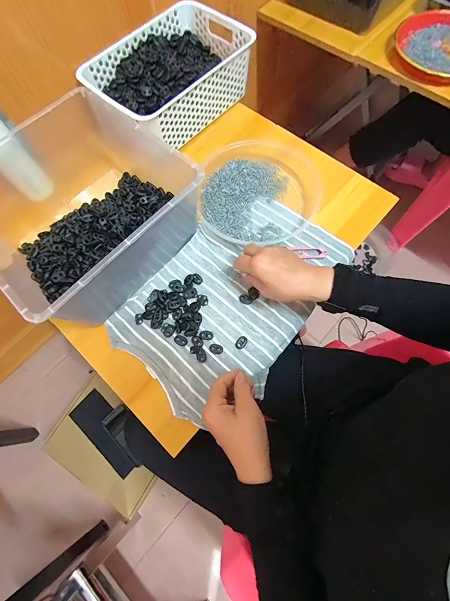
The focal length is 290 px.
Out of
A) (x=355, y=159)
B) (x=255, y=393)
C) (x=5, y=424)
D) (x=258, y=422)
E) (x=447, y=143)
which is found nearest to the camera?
(x=258, y=422)

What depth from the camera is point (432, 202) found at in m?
0.948

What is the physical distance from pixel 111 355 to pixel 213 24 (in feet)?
2.316

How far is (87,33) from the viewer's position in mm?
535

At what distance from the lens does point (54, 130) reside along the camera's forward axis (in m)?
0.560

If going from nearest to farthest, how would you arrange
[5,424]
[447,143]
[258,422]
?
[258,422]
[447,143]
[5,424]

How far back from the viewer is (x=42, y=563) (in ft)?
2.735

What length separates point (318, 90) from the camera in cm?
99.2

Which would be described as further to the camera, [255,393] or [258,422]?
[255,393]

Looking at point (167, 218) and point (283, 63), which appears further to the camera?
point (283, 63)

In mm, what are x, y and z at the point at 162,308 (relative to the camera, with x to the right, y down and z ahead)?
(-104, 14, 487)

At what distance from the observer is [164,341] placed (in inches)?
18.61

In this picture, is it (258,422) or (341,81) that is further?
(341,81)

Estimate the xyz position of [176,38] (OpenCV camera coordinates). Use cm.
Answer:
(-10.6, -57.2, 63.6)

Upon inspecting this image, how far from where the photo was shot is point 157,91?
576 millimetres

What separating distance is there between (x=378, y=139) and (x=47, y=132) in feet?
2.987

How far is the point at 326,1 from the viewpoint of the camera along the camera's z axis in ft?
2.455

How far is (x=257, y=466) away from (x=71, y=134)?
0.661 m

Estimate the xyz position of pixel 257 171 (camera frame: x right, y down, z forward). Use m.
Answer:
(0.064, -0.254, 0.573)

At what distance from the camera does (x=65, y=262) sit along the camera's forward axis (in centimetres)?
46.6

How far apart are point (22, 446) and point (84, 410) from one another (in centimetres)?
19.4

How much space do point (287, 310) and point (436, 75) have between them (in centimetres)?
63.4

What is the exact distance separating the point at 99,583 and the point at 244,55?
122.7 cm
